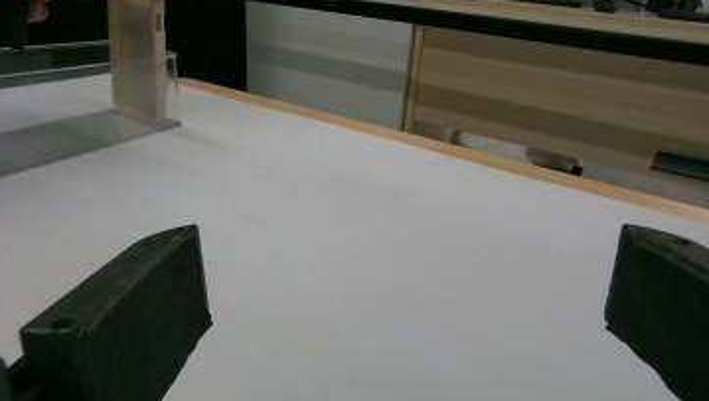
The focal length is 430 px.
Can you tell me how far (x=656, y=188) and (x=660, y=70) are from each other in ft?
1.225

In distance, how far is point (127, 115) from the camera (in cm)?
42.9

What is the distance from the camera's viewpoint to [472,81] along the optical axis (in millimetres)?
1452

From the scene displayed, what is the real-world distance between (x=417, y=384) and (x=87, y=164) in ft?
1.092

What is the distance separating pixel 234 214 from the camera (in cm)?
31.3

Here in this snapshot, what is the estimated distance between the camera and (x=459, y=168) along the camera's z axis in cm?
41.8

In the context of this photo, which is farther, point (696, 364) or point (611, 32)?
point (611, 32)

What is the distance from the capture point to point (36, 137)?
0.383 m

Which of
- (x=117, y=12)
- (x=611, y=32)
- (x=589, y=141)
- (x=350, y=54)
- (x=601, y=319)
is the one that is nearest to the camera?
(x=601, y=319)

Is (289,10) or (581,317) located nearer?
(581,317)

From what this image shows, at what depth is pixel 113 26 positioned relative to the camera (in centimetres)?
45.8

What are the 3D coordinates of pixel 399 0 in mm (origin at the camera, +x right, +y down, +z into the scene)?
(152, -660, 1431)

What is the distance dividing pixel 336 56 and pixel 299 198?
1.405 m

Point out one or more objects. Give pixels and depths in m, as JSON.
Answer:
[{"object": "case", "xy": [137, 44], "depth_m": 0.444}]

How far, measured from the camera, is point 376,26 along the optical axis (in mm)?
1515

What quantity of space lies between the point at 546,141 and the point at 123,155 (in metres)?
1.329

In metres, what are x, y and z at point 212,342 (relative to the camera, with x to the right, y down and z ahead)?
(-0.068, 0.068, 0.205)

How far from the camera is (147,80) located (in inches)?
17.00
